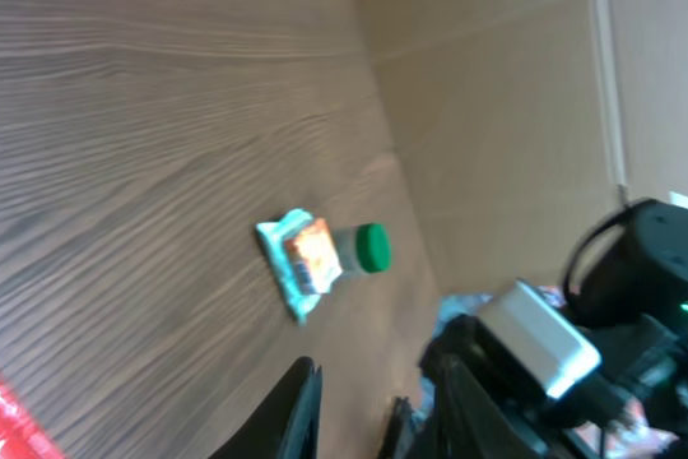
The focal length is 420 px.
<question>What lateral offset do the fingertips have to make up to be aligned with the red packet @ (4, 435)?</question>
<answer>Approximately 7.8 inches left.</answer>
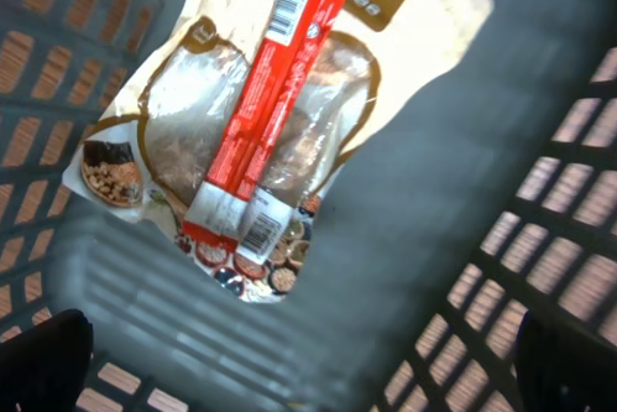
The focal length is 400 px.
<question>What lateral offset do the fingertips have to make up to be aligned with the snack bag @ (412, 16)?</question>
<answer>Approximately 2.5 inches right.</answer>
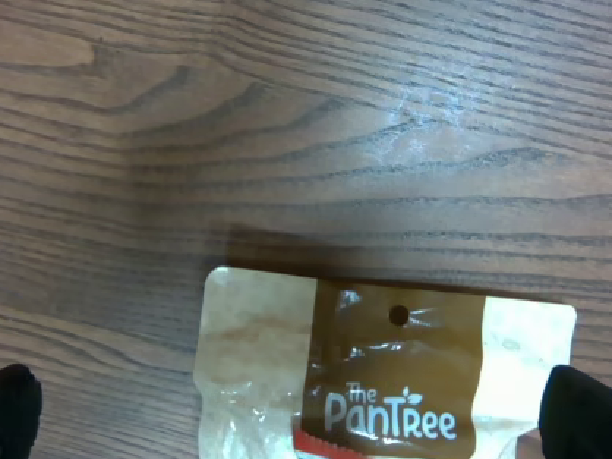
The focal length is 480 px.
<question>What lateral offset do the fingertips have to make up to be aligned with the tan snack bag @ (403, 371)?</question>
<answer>Approximately 2.0 inches right.</answer>
